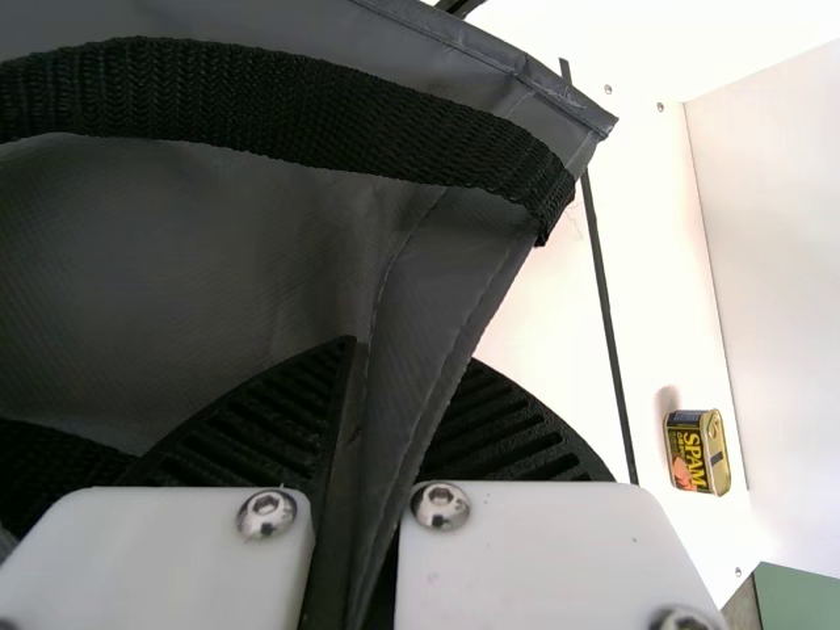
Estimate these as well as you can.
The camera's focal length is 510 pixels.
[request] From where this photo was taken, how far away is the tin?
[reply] 58.8 centimetres
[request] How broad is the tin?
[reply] 6.9 centimetres
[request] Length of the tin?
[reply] 9.6 centimetres
